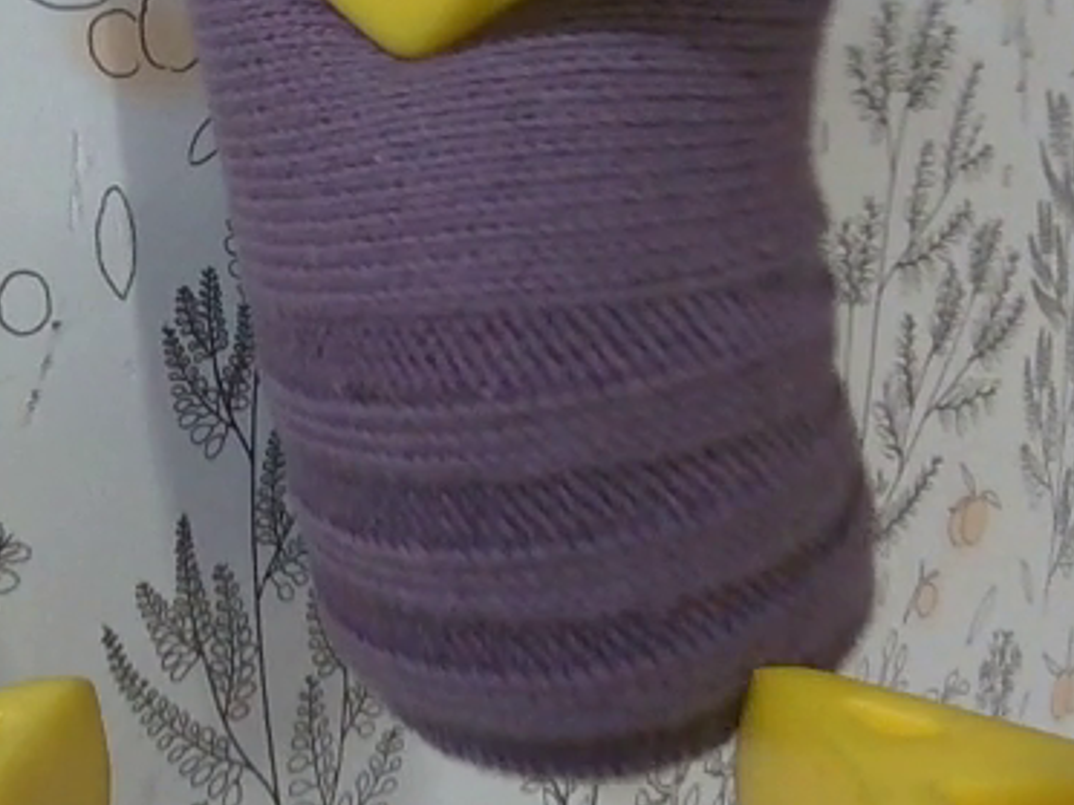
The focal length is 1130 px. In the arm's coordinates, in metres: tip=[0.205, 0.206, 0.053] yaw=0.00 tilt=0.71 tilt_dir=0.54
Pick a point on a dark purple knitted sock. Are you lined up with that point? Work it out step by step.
Dark purple knitted sock: at (532, 269)
Where the gripper would land if lowered straight down: (424, 728)
Error right in the picture ~ 0.002 m
Error up in the picture ~ 0.039 m
Picture right, in the arm's axes = (cos(yaw), sin(yaw)) = (cos(0.00), sin(0.00)) = (1.000, 0.000)
Picture up, in the arm's axes = (-sin(yaw), cos(yaw)) = (0.000, 1.000)
Move = error right * picture right + error up * picture up = 0.002 * (1.000, 0.000) + 0.039 * (0.000, 1.000) = (0.002, 0.039) m
Target = tip + move = (0.205, 0.206) + (0.002, 0.039) = (0.207, 0.245) m
Distance to move = sqrt(0.002**2 + 0.039**2) = 0.039 m
Lined up (within 0.02 m)? 0.039 >= 0.02, so no
